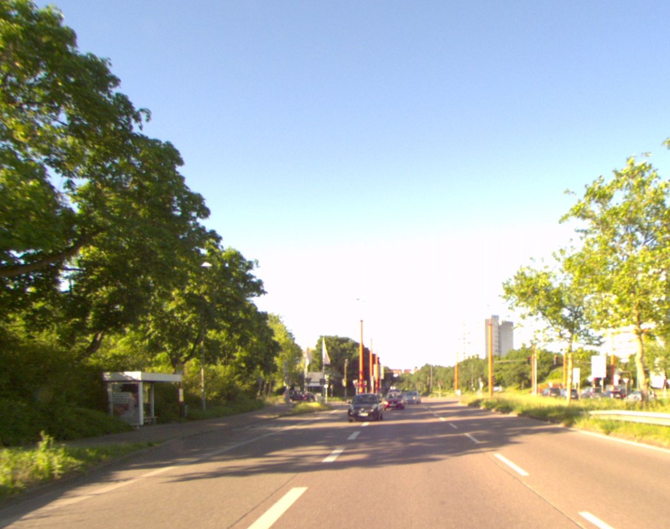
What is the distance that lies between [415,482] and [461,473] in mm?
1323

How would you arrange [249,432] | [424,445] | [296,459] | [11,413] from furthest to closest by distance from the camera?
[249,432]
[11,413]
[424,445]
[296,459]

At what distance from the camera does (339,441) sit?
1720cm

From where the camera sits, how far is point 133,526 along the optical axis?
6.86 metres

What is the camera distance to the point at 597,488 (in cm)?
756

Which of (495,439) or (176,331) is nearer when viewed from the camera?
(495,439)

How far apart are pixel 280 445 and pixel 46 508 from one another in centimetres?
887

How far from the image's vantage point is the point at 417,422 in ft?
79.4

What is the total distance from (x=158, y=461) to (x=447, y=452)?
25.0 feet

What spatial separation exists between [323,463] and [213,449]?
221 inches

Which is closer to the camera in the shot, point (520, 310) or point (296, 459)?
point (296, 459)

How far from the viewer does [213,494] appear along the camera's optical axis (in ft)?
29.0

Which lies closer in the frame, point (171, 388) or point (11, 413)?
point (11, 413)

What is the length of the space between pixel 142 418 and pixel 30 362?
4769 mm

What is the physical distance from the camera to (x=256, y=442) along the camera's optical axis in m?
18.0

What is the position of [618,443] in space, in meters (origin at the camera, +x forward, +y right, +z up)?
(12.88, 7.67, -4.66)

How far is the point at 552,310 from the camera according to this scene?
101 feet

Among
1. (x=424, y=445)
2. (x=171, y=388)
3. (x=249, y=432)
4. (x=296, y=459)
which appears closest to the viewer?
(x=296, y=459)

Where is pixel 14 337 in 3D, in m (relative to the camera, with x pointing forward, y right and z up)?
(20.62, -11.28, -2.81)

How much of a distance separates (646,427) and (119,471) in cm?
1384

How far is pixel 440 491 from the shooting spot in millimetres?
8113

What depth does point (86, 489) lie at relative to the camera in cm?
1005

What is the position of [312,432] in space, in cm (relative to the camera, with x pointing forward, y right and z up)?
(2177, -95, -698)
